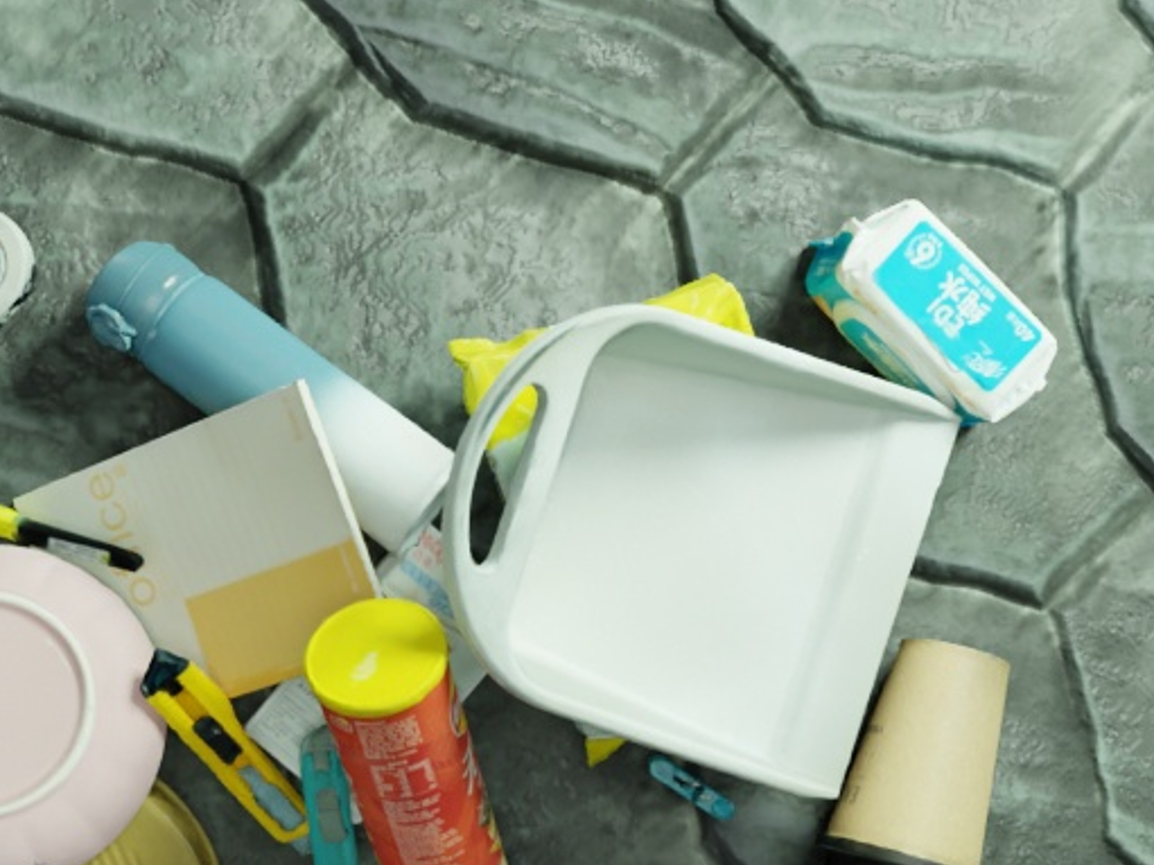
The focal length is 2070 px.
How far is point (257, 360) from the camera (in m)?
1.079
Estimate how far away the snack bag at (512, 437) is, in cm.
113.3
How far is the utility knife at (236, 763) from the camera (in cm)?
112.5
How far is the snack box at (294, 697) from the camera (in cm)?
115.7
